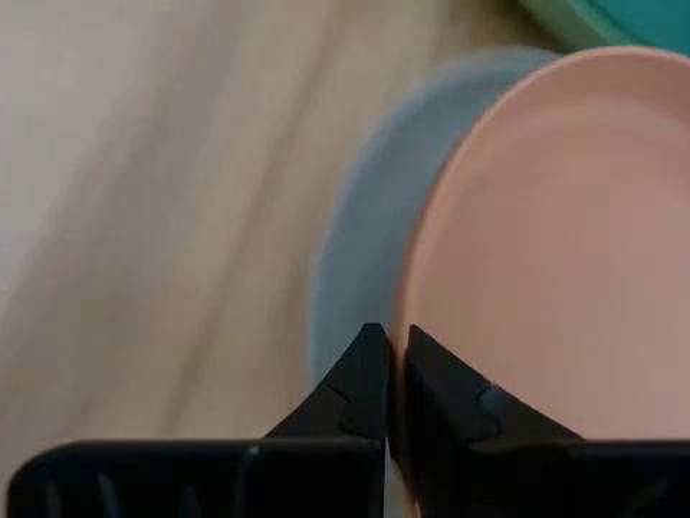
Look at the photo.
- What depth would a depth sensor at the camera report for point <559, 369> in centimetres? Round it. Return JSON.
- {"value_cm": 13}
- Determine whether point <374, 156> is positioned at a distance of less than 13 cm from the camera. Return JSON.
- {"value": false}
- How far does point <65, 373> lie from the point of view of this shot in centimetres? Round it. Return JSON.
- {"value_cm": 13}
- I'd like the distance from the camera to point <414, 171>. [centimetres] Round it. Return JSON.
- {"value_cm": 18}
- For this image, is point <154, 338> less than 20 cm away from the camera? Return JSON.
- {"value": true}
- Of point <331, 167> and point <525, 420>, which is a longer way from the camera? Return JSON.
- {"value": "point <331, 167>"}
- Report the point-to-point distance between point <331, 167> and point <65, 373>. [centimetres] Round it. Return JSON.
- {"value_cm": 10}
